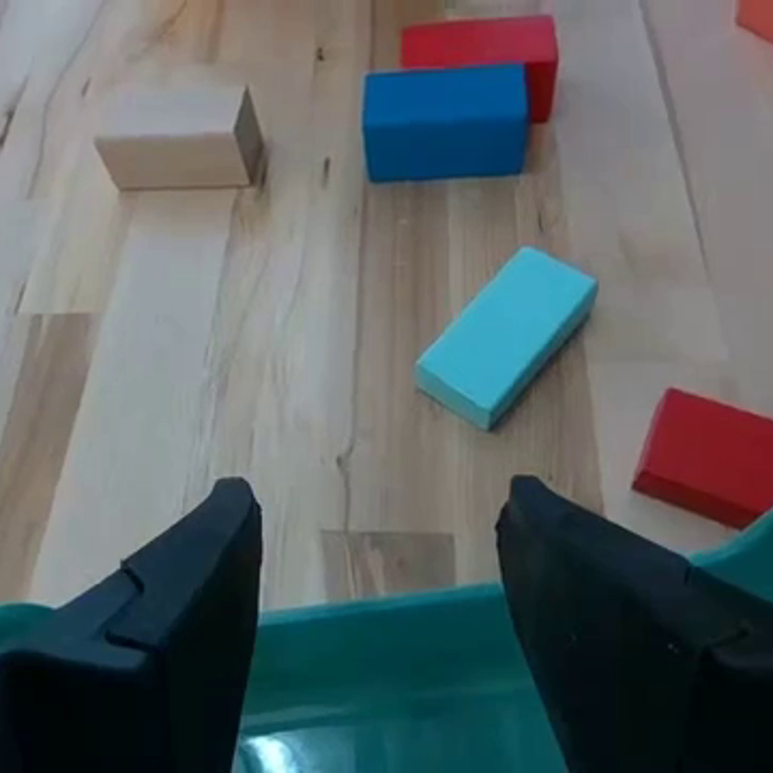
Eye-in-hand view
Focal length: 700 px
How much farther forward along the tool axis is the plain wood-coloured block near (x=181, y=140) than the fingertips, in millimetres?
194mm in the pointing direction.
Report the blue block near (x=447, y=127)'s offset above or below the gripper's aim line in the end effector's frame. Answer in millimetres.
You'd move 60mm up.
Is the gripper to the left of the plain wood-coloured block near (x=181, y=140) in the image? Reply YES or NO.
NO
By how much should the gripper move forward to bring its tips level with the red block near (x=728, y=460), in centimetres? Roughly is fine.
Approximately 8cm.
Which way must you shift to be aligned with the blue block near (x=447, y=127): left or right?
Right, judging by the image.
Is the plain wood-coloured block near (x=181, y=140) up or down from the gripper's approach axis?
Go up.
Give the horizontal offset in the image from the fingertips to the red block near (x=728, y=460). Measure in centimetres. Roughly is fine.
Just about 10cm to the right.
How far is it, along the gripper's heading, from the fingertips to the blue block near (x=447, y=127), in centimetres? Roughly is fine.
That'd be 18cm.
